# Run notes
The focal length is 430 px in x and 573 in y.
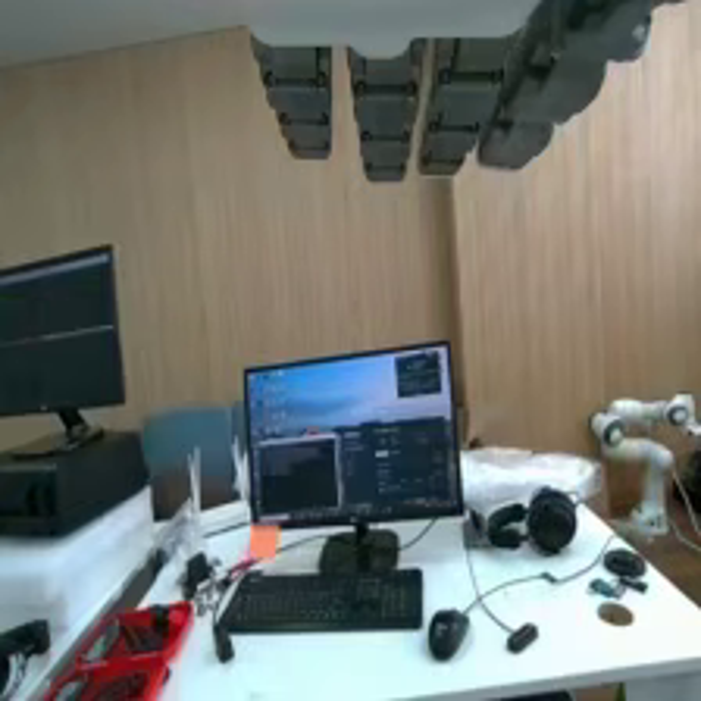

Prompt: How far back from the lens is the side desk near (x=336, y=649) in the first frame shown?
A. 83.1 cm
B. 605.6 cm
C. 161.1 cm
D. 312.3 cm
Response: A.

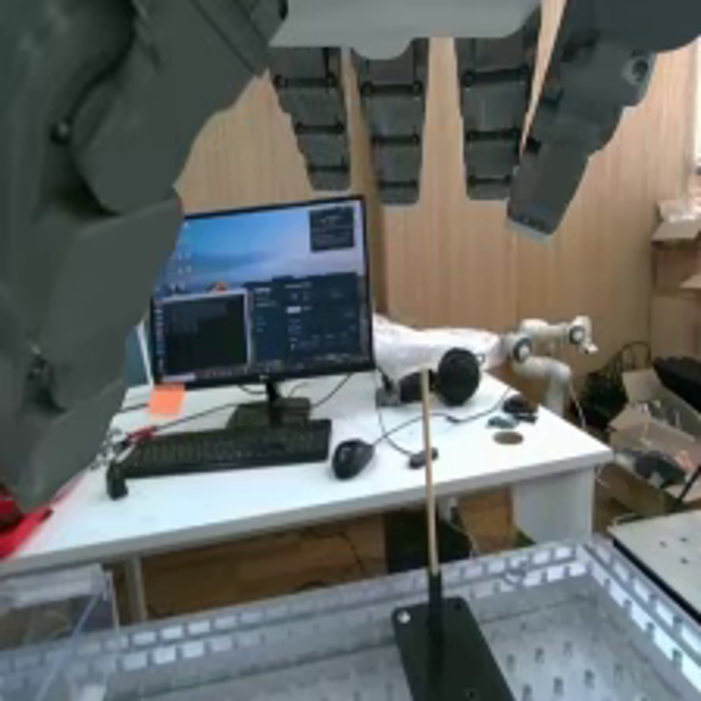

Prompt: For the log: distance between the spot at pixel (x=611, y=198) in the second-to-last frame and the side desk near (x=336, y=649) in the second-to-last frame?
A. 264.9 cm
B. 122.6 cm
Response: A.

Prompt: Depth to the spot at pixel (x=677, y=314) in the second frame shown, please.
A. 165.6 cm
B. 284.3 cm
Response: B.

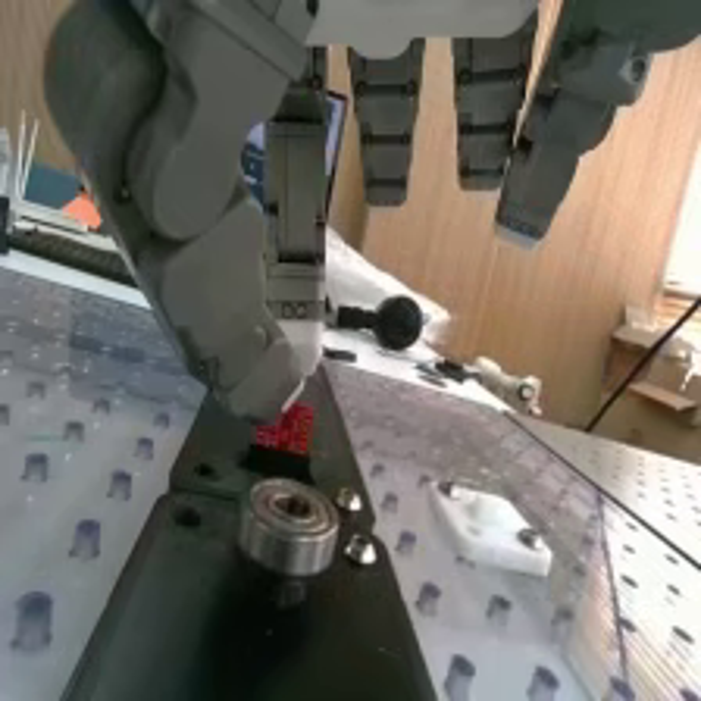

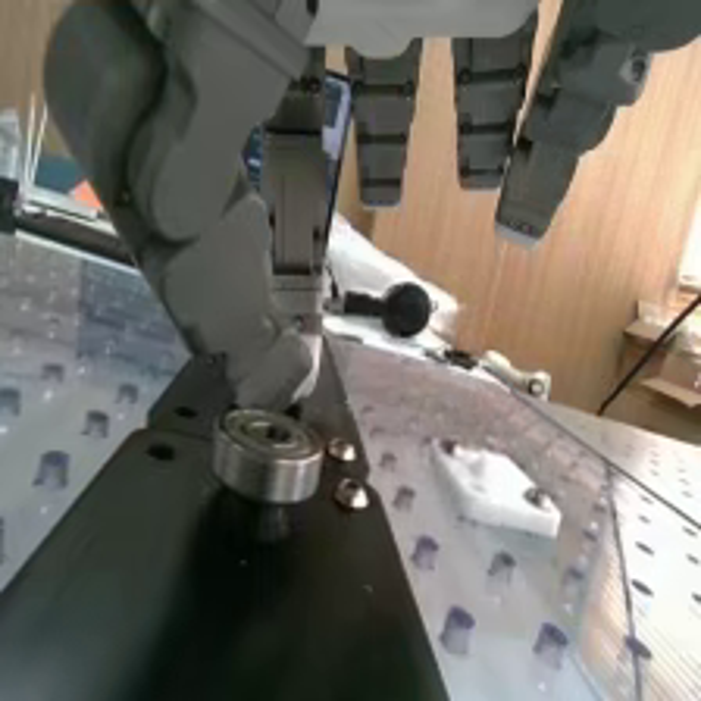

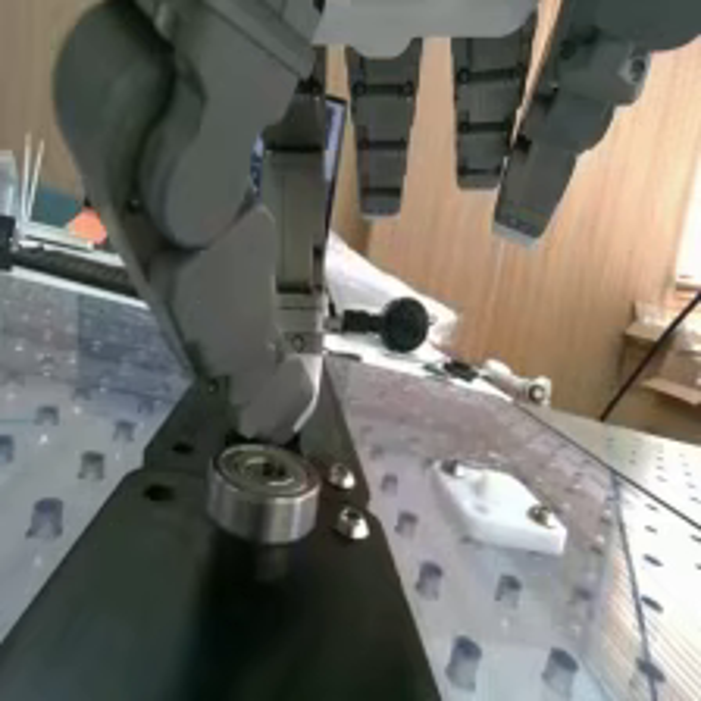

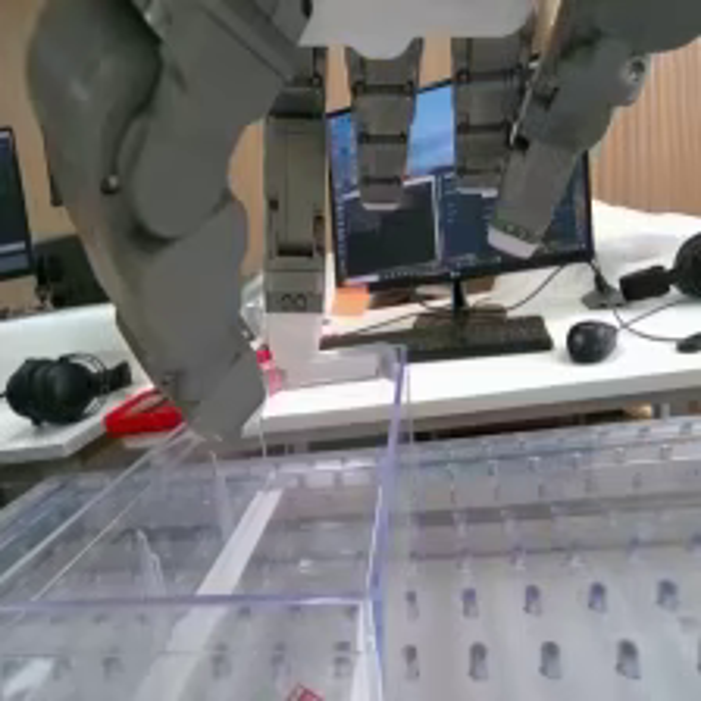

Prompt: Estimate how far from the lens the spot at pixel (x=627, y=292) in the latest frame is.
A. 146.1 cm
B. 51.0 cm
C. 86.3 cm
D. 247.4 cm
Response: C.

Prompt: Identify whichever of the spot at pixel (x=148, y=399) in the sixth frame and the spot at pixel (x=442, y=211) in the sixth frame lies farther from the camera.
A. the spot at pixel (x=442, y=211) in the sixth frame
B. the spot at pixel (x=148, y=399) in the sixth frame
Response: A.

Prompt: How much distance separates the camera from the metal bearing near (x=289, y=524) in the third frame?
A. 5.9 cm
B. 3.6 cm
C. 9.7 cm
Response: C.

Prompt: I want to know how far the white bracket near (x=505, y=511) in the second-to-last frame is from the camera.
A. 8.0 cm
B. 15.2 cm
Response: B.

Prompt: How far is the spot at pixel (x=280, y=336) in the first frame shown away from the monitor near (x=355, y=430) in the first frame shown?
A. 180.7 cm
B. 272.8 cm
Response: A.

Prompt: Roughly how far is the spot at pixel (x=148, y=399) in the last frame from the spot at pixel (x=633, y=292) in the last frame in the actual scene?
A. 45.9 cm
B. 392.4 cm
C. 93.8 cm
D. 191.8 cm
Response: C.

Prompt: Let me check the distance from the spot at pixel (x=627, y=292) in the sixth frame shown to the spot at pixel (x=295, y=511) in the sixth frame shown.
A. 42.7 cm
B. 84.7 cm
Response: B.

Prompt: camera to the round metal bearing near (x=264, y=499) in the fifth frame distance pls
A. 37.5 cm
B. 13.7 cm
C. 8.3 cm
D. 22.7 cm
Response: C.

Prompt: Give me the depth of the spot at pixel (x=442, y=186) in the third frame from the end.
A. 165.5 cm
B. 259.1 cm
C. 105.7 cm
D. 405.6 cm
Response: B.

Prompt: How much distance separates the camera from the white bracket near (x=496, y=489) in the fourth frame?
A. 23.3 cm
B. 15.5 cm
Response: B.

